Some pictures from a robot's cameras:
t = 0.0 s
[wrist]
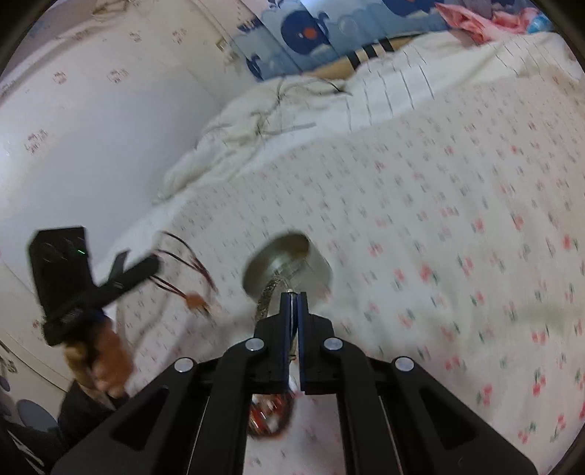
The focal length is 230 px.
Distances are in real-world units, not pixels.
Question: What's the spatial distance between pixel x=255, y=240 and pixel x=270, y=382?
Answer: 341 millimetres

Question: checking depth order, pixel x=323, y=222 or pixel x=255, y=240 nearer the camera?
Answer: pixel x=323, y=222

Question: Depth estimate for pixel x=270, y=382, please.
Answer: 63 millimetres

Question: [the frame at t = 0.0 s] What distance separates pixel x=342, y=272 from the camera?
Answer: 246 millimetres

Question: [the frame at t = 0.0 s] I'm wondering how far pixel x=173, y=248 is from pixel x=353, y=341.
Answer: 520 millimetres

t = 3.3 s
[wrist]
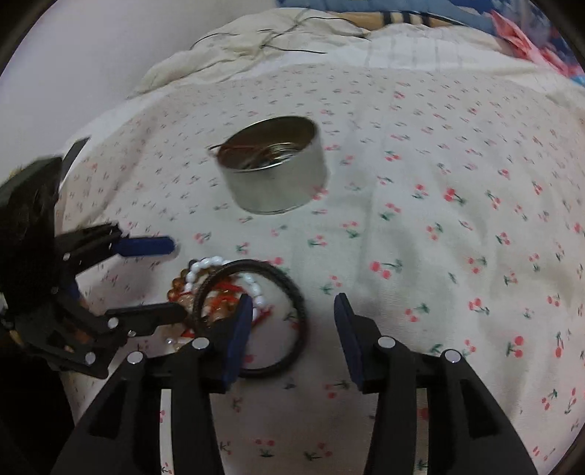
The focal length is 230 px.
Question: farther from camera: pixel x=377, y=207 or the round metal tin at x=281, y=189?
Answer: the round metal tin at x=281, y=189

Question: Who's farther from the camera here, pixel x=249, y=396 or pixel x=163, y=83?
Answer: pixel x=163, y=83

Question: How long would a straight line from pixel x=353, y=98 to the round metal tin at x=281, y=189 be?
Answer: 218 millimetres

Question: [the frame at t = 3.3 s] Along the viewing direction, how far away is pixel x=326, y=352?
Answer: 113 millimetres

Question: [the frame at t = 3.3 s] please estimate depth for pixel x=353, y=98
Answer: 280 millimetres

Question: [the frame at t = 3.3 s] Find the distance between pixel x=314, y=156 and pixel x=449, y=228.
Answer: 115 millimetres

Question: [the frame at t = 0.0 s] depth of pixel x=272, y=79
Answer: 888 millimetres

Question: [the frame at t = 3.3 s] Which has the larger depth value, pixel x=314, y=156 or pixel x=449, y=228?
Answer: pixel x=314, y=156

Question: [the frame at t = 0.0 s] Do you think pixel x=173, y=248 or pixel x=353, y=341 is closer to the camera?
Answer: pixel x=353, y=341

